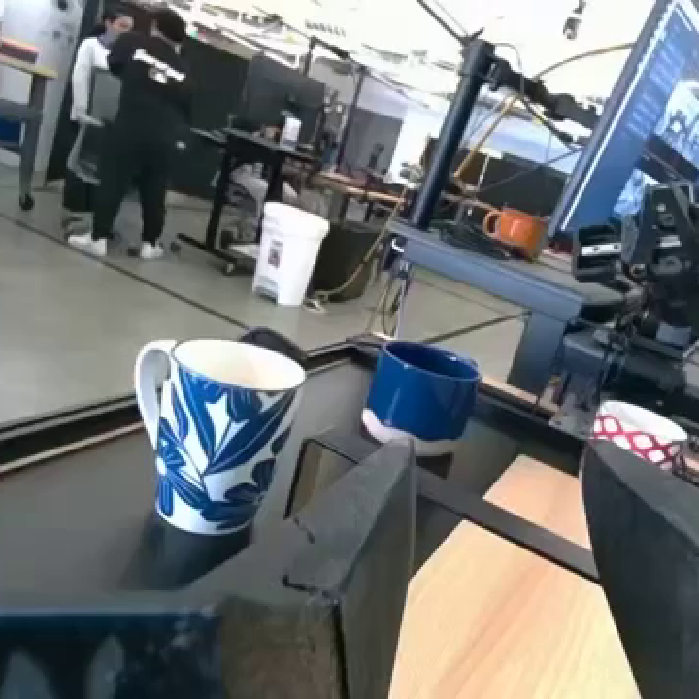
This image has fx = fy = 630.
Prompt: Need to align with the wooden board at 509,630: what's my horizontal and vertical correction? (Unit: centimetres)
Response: Right by 2.3 centimeters; down by 19.2 centimeters.

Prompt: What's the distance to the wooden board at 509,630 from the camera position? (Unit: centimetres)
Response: About 32.9 centimeters.

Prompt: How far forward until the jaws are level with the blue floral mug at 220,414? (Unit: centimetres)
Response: About 23.3 centimeters.

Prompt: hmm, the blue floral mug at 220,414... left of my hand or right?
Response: Left.

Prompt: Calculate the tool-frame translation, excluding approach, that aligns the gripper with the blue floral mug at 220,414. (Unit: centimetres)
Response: Left by 14.0 centimeters; down by 10.0 centimeters.

